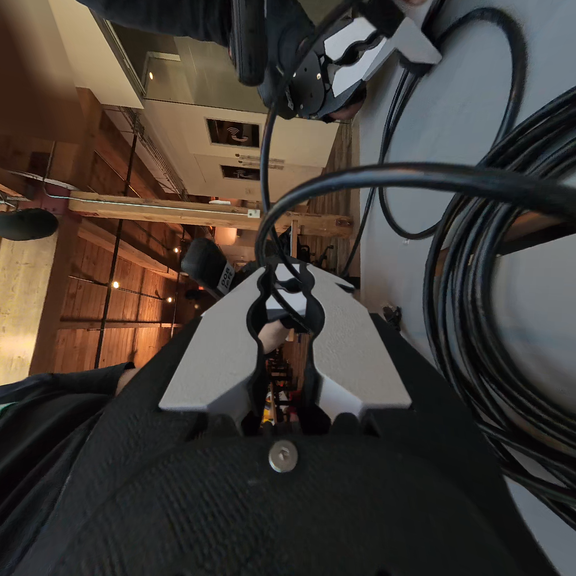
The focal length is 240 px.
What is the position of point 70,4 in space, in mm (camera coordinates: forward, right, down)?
(1868, -1682, -2195)

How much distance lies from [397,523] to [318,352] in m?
0.043

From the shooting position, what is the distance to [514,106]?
0.472 ft

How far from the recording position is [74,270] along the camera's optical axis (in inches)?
125.53

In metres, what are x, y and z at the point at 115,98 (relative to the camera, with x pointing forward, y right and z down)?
(2.678, -1.916, -2.096)

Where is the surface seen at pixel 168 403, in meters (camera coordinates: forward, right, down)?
(0.064, -0.032, 0.031)

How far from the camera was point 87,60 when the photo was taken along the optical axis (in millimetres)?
2288

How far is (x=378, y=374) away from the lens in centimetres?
7.1

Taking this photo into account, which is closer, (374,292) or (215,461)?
(215,461)

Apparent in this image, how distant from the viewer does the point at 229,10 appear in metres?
0.295

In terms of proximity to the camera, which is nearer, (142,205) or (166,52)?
(142,205)

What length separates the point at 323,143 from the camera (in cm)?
386.0

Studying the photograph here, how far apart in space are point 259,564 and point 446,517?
33mm

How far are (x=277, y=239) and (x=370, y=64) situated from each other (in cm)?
23.1

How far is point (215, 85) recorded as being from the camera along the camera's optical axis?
8.654 ft

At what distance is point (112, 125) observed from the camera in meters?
3.408

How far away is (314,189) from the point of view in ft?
0.241

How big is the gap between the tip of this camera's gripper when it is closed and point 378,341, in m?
0.084

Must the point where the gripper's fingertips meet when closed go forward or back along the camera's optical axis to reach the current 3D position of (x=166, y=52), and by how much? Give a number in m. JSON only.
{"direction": "forward", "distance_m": 2.542}

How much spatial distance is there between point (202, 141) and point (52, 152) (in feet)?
7.008

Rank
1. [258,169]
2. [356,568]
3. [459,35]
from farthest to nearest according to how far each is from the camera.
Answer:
1. [258,169]
2. [459,35]
3. [356,568]

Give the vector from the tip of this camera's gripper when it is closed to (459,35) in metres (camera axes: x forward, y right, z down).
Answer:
(0.043, 0.141, -0.191)

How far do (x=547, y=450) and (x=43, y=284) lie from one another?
3148 mm

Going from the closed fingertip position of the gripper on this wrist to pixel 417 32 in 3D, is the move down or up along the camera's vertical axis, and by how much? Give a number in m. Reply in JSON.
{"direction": "up", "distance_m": 0.194}

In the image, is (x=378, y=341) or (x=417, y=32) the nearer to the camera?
(x=378, y=341)

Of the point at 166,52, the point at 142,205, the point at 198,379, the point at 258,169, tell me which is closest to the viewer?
the point at 198,379

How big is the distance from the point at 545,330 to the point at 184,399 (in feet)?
0.560
